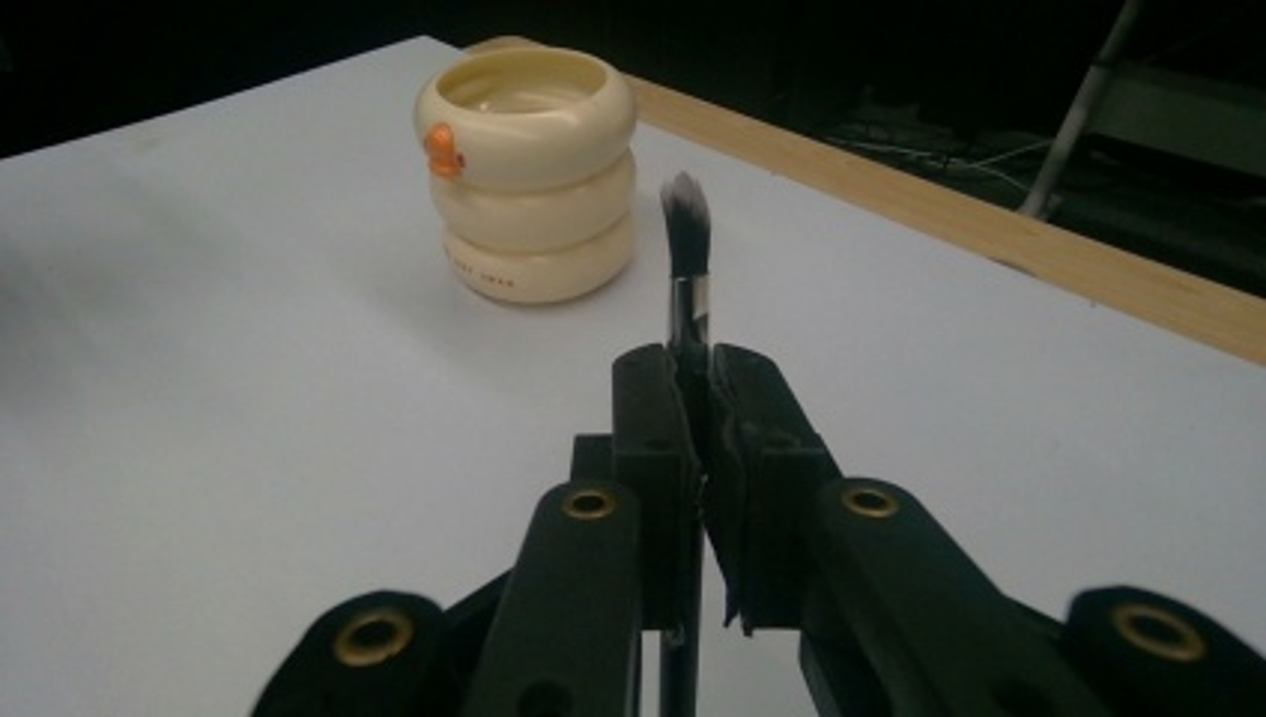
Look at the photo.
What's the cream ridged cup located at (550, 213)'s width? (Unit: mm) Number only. 94
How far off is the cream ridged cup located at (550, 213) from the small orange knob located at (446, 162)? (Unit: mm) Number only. 50
